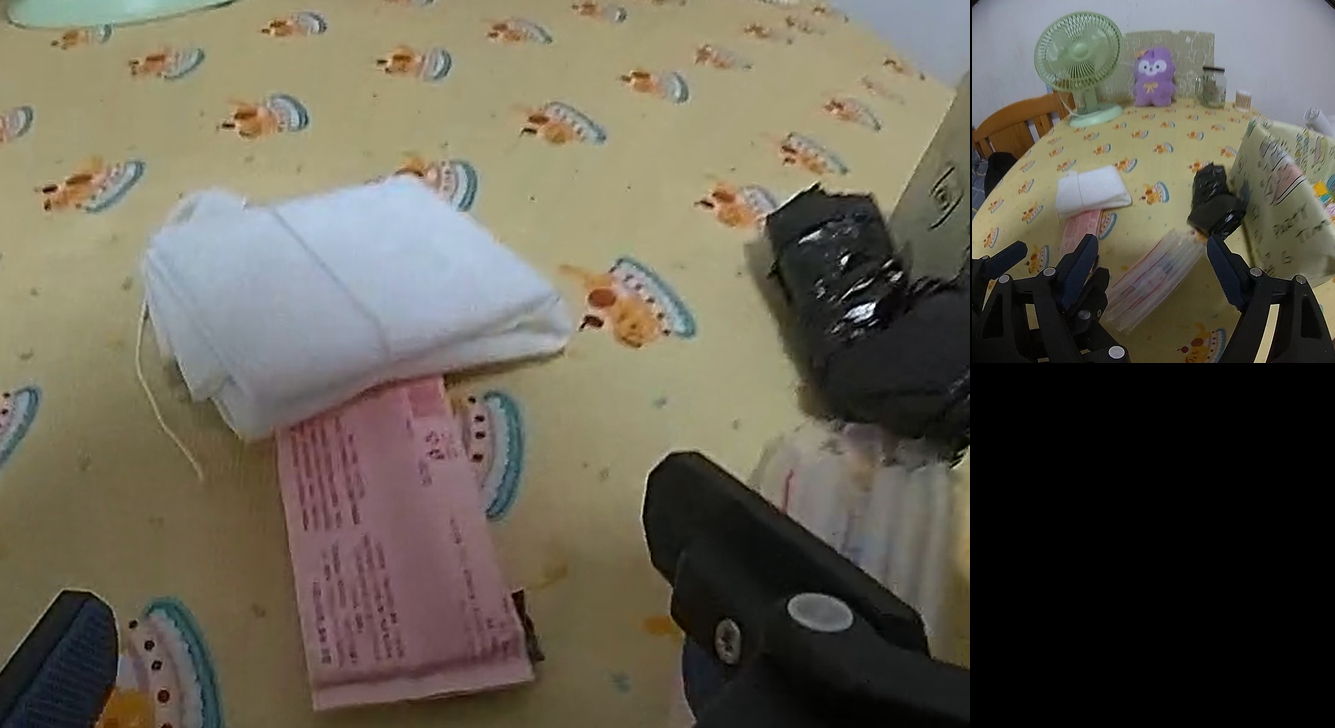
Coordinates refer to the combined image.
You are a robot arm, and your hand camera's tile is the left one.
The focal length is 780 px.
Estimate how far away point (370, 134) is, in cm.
28.2
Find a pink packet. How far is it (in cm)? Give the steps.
Pixel: (395, 554)
Opposite edges: (292, 564), (490, 528)
Apparent size = √((490 - 292)² + (564 - 528)²) = 201 px
True size ≈ 3.9 cm
Depth = focal length × true size / apparent size = 780 × 3.9 / 201 = 15.1 cm
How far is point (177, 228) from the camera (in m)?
0.184
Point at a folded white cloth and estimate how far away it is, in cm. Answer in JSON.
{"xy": [351, 296], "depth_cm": 16.8}
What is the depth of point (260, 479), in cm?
16.7
